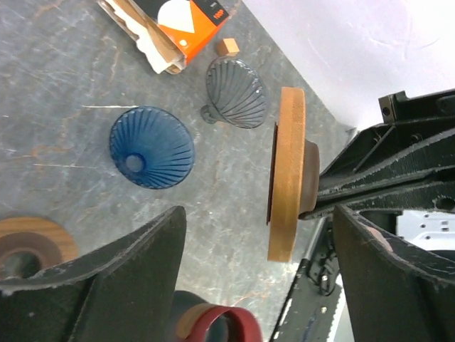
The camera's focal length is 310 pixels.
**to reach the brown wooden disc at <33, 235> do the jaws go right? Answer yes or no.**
No.

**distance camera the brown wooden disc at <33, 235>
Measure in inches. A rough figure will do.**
I'd estimate 12 inches.

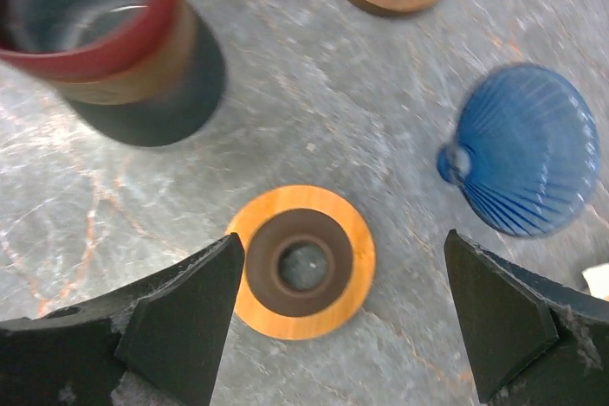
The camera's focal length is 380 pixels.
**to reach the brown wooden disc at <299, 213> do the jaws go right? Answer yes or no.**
No.

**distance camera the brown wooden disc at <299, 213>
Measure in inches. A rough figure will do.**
I'd estimate 9 inches.

